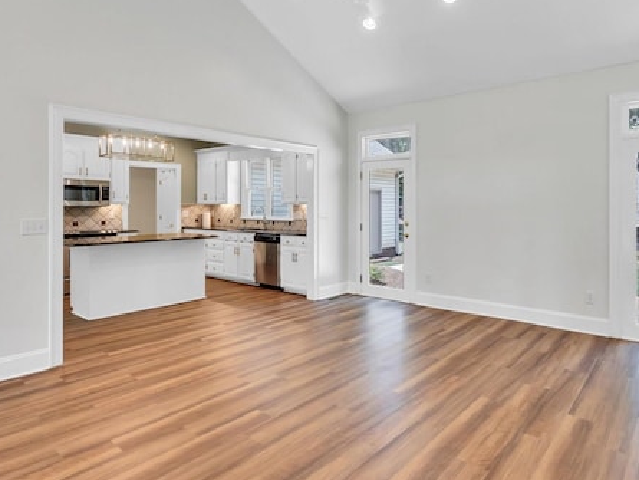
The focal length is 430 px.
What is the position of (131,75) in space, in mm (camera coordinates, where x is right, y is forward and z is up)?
(-1781, 4114, 1581)

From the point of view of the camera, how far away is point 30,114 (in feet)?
11.7

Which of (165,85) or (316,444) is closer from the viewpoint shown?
(316,444)

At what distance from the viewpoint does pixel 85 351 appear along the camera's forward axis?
4.25 m

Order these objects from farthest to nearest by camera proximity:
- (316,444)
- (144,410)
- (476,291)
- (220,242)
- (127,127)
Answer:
(220,242) → (476,291) → (127,127) → (144,410) → (316,444)

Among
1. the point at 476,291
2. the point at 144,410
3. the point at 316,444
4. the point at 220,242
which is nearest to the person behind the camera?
the point at 316,444

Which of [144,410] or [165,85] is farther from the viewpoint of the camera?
[165,85]

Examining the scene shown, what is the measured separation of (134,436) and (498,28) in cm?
461

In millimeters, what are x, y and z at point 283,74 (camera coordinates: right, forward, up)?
(-461, 5524, 2197)

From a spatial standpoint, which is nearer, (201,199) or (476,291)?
(476,291)

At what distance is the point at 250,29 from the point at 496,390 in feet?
15.3

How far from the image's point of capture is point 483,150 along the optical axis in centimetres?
510

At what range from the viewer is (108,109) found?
3982mm

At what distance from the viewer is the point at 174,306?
19.8ft

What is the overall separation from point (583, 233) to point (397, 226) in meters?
2.57

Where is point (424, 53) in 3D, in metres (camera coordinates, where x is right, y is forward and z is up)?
(1.23, 4.74, 2.17)

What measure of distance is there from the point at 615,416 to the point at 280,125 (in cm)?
457

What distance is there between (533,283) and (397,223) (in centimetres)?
214

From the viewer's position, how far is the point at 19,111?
139 inches

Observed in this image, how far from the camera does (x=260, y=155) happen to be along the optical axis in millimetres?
8061

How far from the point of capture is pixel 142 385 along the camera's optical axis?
342 cm

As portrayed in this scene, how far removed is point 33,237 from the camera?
145 inches

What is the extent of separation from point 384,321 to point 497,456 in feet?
9.08
